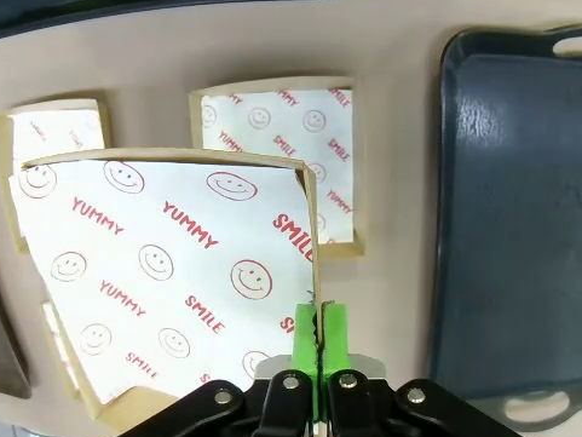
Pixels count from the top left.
What depth would a depth sensor at the camera report for the surface at 479,22, in cm? Round it.

30 centimetres

Does the surface at 408,297 appear deeper in the image than the surface at 184,385?

yes

Depth of the surface at 88,99 from the viewer, in cm? Round it.

36 centimetres

quick q: the surface at 464,134 farther from cam than the surface at 13,150?

no

If you measured straight from the surface at 408,297 to the surface at 184,385 with a ruler, what would you get, in cm? Round it.

26 centimetres

Is the surface at 303,297 less than 7.7 centimetres from the camera?

no

What is the Euclidean distance between the surface at 464,134 and the surface at 479,22, in cm? Round it.

9 centimetres

